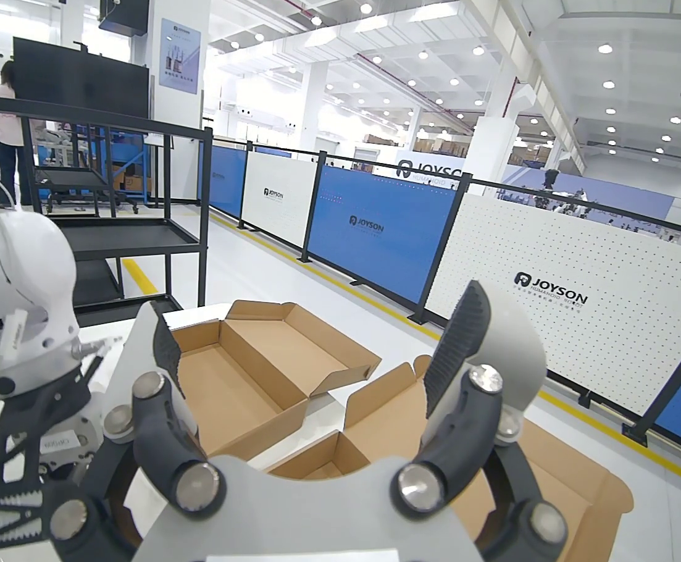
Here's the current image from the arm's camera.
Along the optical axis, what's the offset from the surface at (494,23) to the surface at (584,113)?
About 222 centimetres further away.
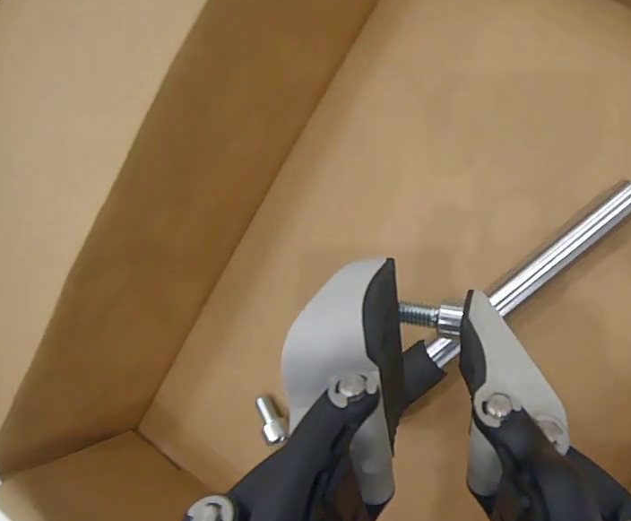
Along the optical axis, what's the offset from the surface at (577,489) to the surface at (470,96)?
About 12 centimetres further away.
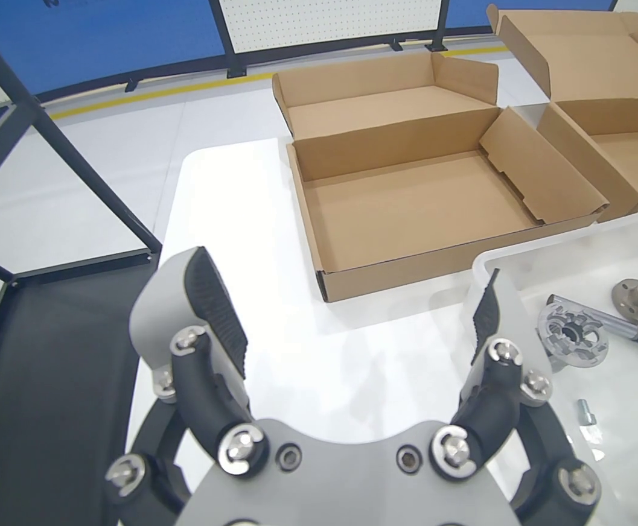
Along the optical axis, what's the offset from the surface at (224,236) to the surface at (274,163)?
About 8 centimetres further away.
